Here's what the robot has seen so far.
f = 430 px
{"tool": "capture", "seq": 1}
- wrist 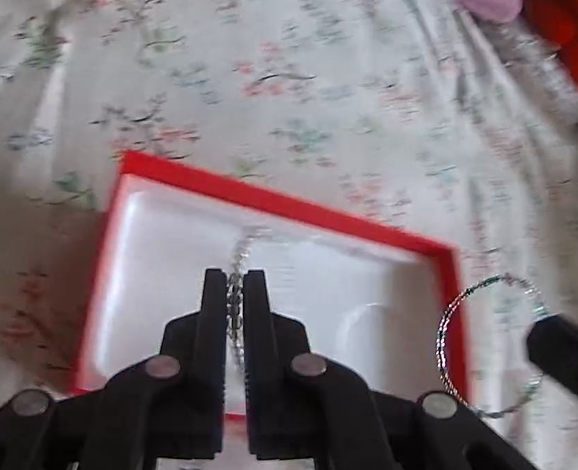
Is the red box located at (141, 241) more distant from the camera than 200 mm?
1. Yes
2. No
2
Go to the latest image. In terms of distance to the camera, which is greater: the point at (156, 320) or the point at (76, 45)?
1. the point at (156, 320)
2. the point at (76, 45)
2
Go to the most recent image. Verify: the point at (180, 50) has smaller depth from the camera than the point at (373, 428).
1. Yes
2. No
2
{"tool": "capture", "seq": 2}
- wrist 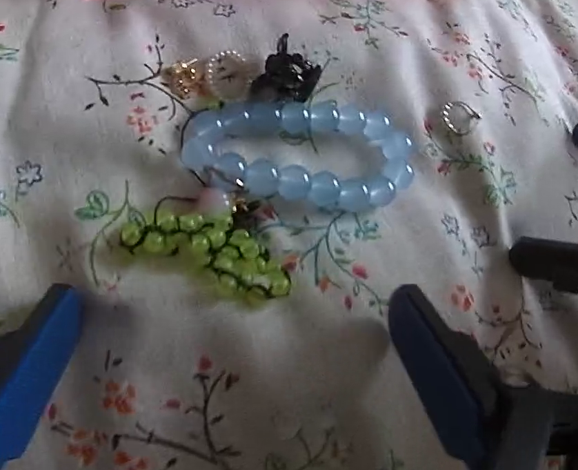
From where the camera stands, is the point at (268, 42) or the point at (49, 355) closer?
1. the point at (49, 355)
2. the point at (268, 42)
1
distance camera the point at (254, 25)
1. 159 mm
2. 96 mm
1
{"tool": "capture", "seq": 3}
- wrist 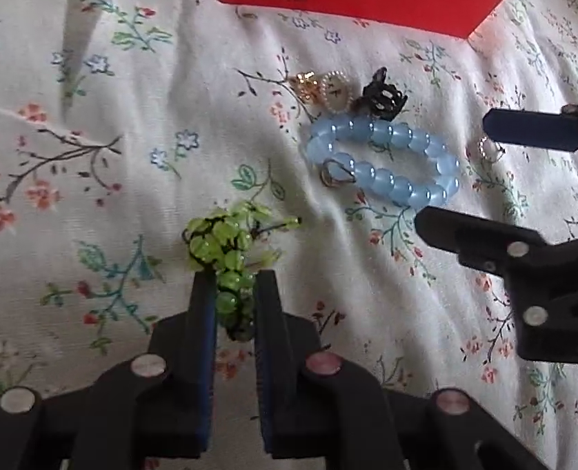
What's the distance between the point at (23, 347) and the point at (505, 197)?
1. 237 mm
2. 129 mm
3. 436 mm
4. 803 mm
1
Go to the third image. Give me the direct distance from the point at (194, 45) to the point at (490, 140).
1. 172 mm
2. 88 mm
1
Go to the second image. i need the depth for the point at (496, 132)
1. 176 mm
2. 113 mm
1
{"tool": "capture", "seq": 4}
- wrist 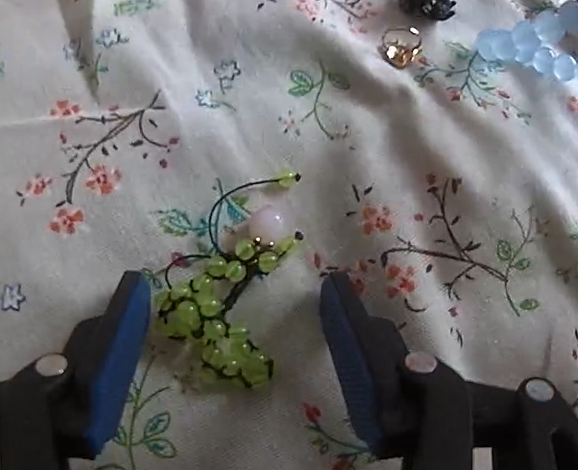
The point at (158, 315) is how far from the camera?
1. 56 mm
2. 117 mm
2
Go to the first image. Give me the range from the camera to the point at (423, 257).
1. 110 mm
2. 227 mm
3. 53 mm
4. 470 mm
2
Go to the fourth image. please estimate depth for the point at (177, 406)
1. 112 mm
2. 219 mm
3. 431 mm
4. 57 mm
1
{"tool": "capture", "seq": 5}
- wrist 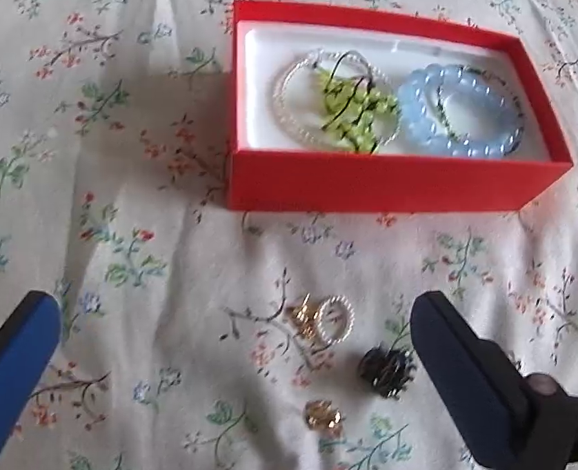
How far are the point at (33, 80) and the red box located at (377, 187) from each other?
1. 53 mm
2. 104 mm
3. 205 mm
3
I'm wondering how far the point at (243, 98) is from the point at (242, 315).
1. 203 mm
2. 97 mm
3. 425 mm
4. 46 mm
2
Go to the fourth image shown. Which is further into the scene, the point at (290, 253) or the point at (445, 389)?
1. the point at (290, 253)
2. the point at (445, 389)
1
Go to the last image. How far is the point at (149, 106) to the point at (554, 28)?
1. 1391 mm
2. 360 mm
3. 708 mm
2
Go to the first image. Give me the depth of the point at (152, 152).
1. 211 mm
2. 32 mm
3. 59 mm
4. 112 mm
1
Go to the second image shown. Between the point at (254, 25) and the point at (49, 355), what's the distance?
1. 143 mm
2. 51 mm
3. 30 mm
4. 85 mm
1
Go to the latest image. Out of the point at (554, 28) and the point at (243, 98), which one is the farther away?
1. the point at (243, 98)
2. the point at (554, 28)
2
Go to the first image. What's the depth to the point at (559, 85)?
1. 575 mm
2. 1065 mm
1
